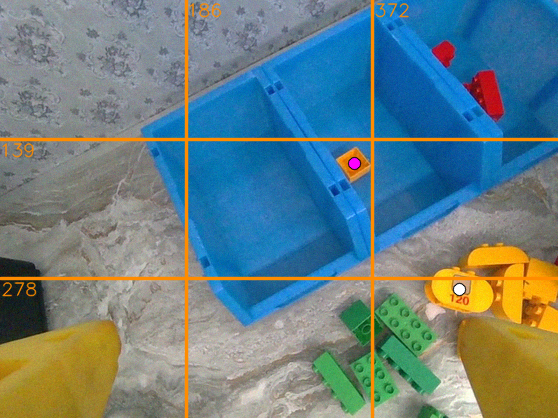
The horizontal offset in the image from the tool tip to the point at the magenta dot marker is 8.5 cm right.
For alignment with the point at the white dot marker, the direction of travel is right.
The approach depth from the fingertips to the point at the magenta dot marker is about 35.1 cm.
